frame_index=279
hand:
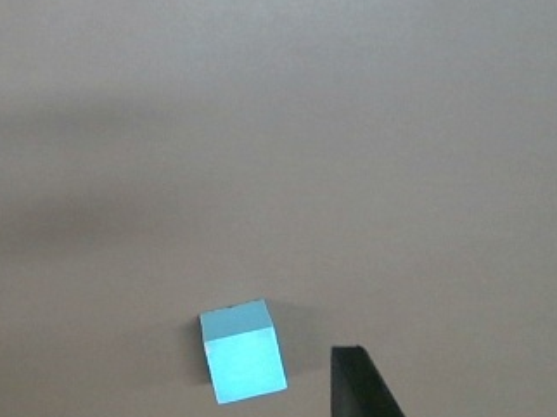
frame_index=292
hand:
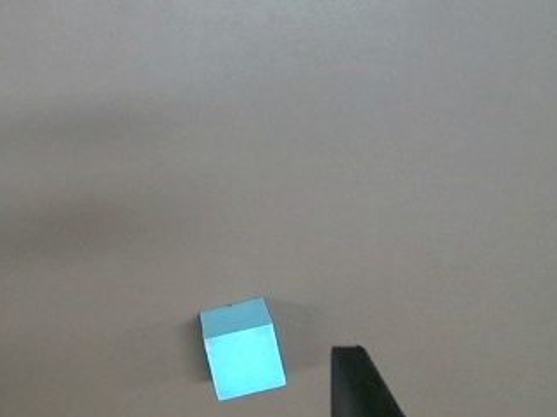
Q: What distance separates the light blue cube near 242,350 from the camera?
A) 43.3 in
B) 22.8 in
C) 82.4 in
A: B
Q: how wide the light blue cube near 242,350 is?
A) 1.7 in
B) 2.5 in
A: B
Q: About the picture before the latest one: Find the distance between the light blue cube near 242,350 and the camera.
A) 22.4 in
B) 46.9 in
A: A
